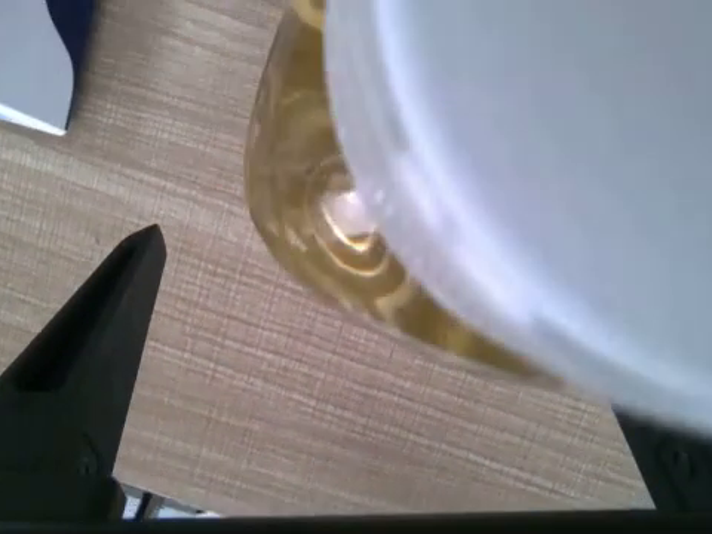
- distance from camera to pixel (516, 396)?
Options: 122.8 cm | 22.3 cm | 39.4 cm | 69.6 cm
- 22.3 cm
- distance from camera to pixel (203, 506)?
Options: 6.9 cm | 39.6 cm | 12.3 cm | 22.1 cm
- 22.1 cm
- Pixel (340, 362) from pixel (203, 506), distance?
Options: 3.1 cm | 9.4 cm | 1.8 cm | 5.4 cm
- 9.4 cm
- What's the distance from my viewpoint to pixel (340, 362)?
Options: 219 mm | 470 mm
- 219 mm
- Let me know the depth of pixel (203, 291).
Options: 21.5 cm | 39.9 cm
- 21.5 cm
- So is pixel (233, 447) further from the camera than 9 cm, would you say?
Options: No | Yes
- Yes
